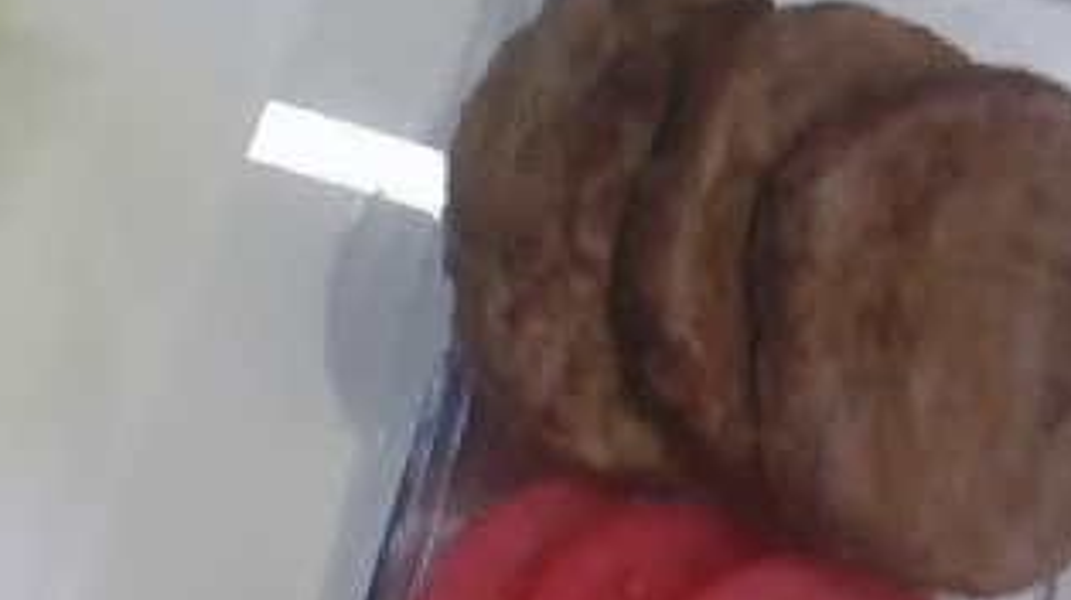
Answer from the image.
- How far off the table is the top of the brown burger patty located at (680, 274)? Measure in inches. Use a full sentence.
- Measured up from the table, the highest point of the brown burger patty located at (680, 274) is at 2.3 in.
